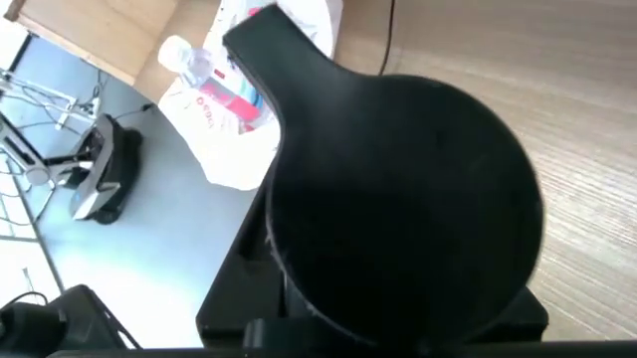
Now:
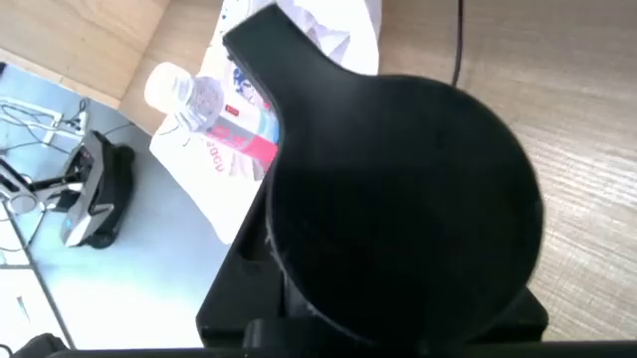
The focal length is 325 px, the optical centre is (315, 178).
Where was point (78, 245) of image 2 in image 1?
[84, 218]
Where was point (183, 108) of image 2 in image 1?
[185, 70]
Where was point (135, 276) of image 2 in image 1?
[136, 251]
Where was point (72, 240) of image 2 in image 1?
[79, 213]
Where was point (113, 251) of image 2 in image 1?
[118, 227]
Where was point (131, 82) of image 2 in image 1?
[146, 63]
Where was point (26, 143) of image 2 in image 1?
[42, 122]
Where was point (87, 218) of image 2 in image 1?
[94, 194]
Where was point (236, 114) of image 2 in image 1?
[222, 77]
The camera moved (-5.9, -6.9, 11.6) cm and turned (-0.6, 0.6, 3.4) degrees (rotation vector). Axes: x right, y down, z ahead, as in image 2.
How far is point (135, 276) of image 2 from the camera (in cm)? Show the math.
In image 1: (136, 251)
Lens distortion: small
With the camera's turn undone = (136, 251) rotated by (0.6, -0.6, -3.4) degrees = (137, 258)
Disparity in y = 258 - 276 = -18 px
Pixels from centre = 258 - 178 = 80 px
Depth = (focal length * move down - pixels from centre * move ahead) / disparity = (325 * (-6.9) - 80 * 11.6) / (-18) = (-2242.5 - 928) / (-18) = -3170.5 / (-18) = 176.1 cm
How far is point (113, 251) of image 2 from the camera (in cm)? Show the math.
In image 1: (118, 227)
Lens distortion: small
With the camera's turn undone = (118, 227) rotated by (0.6, -0.6, -3.4) degrees = (117, 236)
Disparity in y = 236 - 251 = -15 px
Pixels from centre = 236 - 178 = 58 px
Depth = (focal length * move down - pixels from centre * move ahead) / disparity = (325 * (-6.9) - 58 * 11.6) / (-15) = (-2242.5 - 672.8) / (-15) = -2915.3 / (-15) = 194.4 cm
